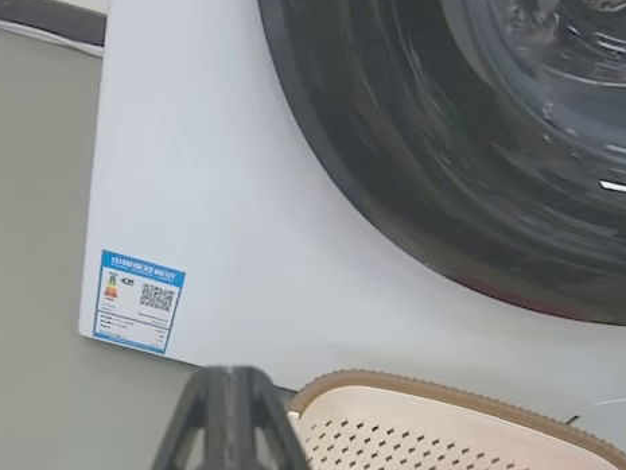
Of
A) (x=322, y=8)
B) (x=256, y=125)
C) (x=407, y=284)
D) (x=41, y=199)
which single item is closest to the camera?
(x=322, y=8)

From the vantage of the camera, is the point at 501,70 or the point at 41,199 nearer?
the point at 501,70

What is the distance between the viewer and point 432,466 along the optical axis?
53.1 centimetres

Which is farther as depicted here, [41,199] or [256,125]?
[41,199]

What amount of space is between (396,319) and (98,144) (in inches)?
10.24

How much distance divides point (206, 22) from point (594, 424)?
47.6cm

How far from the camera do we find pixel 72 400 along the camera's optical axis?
539 mm

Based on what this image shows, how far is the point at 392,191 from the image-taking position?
0.41 metres

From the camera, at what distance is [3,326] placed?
0.57 m

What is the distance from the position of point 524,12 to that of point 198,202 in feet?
0.76

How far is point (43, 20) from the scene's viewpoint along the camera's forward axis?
0.95m

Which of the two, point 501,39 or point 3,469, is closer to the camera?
point 501,39

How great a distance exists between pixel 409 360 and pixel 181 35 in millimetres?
320

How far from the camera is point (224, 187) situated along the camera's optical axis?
447mm

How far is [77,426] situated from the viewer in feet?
1.71

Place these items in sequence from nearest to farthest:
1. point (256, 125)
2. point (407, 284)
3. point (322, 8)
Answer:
point (322, 8) < point (256, 125) < point (407, 284)

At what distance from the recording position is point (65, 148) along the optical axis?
777mm

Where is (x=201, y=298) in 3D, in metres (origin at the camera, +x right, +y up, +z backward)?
(-0.090, -0.051, -0.517)

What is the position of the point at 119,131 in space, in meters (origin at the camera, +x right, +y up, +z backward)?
(-0.128, 0.069, -0.424)

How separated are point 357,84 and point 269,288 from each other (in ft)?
0.63

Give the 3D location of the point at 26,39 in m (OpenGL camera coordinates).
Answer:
(-0.413, 0.283, -0.918)

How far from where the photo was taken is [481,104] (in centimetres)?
39.5

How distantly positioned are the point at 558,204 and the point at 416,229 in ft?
0.28
